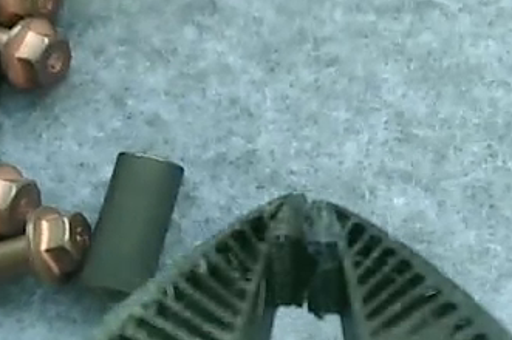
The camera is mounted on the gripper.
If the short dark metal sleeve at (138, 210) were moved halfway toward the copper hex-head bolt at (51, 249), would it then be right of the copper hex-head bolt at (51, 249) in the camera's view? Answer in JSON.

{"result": "yes"}

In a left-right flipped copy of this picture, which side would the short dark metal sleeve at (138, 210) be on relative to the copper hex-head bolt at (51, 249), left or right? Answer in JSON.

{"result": "left"}

